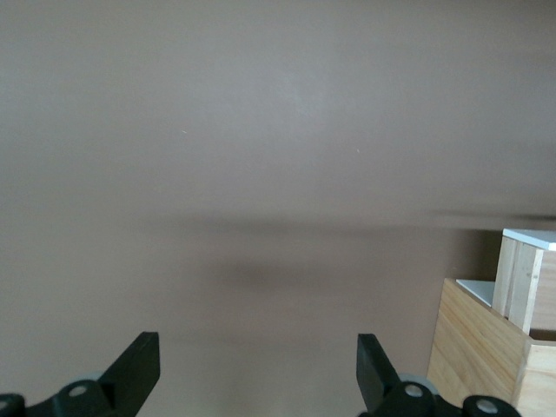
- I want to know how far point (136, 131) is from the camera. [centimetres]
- It's 52.7 centimetres away.
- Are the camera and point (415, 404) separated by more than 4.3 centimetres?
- yes
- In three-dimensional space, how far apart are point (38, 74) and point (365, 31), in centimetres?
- Roughly 50.0 centimetres.
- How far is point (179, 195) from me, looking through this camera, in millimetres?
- About 546 millimetres.
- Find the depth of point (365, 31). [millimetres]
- Maybe 501 millimetres.
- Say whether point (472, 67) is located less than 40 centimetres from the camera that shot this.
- no
